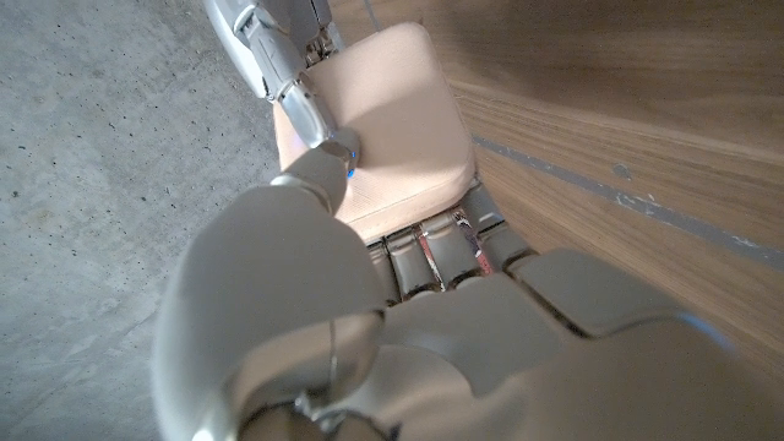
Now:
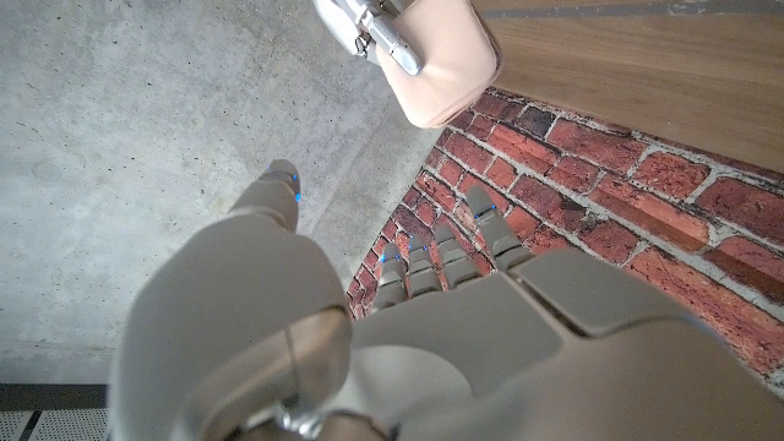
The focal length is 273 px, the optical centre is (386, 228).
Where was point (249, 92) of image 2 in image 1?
[146, 95]
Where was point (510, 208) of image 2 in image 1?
hidden
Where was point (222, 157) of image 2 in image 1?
[71, 158]
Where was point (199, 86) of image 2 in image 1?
[65, 59]
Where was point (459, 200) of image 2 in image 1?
hidden
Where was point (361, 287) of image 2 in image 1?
hidden
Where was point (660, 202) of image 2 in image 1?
hidden
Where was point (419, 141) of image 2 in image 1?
hidden
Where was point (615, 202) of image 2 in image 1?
hidden
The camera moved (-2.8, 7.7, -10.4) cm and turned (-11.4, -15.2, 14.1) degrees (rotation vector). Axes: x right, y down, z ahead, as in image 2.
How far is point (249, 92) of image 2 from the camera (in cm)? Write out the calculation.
In image 1: (146, 95)
Lens distortion: small, but non-square pixels can throw off triangulation
Depth by eye ≈ 74.5 cm
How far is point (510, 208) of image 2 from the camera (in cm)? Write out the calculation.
In image 1: hidden, so can't triangulate
Depth by eye ≈ 67.1 cm
